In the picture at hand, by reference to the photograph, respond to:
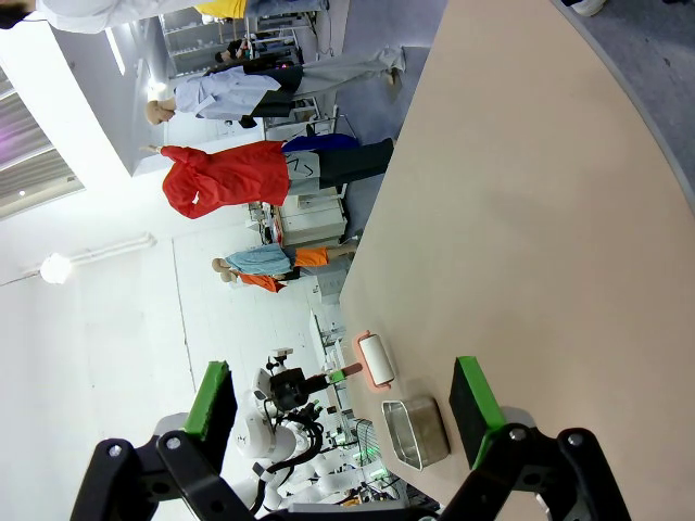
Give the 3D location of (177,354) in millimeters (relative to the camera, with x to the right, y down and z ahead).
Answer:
(-2088, 1065, 4419)

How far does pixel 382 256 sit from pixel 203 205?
1933 mm

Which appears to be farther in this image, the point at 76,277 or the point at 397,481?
the point at 76,277

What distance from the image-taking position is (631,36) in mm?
802

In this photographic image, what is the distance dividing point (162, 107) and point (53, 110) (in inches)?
59.01

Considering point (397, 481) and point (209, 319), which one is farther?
point (209, 319)

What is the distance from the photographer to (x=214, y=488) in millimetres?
76

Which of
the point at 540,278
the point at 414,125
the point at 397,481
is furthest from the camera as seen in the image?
the point at 397,481

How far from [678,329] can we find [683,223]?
0.06 metres

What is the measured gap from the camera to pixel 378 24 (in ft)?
7.85

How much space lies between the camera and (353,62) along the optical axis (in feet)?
6.97

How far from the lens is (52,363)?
387.8 cm

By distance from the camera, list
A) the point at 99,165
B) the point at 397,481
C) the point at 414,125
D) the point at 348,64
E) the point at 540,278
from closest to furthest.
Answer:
the point at 540,278 → the point at 414,125 → the point at 397,481 → the point at 348,64 → the point at 99,165

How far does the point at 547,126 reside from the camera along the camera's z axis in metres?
0.26

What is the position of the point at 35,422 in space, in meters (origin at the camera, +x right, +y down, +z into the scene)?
(-3.937, 1.956, 3.528)

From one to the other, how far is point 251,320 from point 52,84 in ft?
11.54

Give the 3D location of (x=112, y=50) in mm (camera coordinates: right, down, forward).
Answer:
(-2268, -2072, 2888)

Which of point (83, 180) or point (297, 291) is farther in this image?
point (297, 291)

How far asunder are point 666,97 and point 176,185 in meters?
2.40

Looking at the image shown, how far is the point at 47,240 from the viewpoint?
3884 mm

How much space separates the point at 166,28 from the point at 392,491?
5.48 m

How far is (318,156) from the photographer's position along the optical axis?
2.36 meters

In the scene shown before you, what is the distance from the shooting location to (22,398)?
11.682ft
